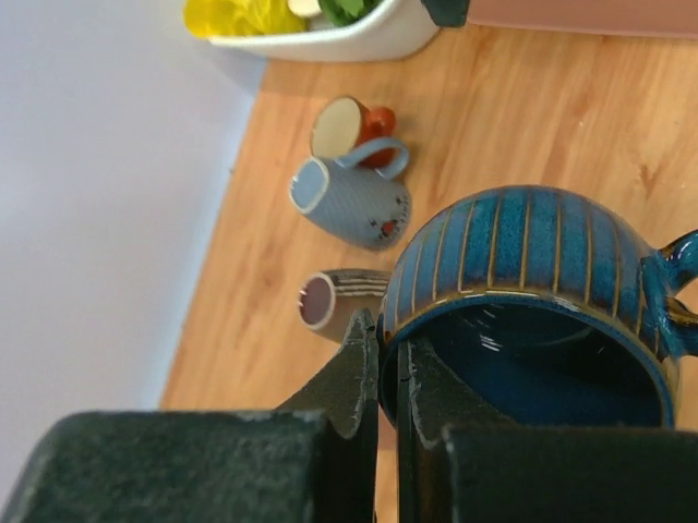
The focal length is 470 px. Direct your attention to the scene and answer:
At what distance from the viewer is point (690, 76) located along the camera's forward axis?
0.875 feet

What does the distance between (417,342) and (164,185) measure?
0.576 metres

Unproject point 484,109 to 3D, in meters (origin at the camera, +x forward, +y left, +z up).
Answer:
(0.372, -0.110, 0.123)

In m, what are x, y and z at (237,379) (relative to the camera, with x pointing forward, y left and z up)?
(0.542, 0.124, -0.133)

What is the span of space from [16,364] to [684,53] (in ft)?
2.290

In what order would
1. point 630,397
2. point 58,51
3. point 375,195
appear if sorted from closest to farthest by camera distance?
point 630,397, point 375,195, point 58,51

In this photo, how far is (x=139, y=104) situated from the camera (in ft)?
1.893

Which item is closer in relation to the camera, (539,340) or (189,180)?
(539,340)

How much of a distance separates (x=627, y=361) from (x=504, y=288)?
5.4 centimetres

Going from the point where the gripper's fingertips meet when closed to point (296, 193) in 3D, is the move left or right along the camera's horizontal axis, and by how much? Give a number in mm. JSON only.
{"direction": "left", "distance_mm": 54}

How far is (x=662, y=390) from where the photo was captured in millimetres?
100

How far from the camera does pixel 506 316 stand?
0.474ft

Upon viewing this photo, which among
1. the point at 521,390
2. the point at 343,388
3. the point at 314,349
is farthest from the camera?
the point at 314,349

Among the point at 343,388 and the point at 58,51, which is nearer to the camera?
the point at 343,388

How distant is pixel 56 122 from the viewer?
1.743 ft

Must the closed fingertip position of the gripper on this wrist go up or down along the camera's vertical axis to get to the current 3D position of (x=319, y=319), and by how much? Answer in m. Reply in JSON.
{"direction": "down", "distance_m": 0.022}

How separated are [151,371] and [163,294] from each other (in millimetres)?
109

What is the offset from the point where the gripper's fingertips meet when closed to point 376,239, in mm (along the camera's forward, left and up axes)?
(251, -11, 38)

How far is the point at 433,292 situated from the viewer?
10.9 cm

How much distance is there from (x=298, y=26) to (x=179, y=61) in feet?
0.525

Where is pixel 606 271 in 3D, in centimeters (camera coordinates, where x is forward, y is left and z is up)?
(9.9, -5.7, -0.2)

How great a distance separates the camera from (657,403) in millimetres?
108

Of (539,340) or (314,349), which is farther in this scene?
(314,349)

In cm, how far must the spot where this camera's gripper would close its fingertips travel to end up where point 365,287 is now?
19.6

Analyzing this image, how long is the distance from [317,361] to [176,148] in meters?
0.343

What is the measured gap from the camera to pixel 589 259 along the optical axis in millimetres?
100

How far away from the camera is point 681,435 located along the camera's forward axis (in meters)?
0.032
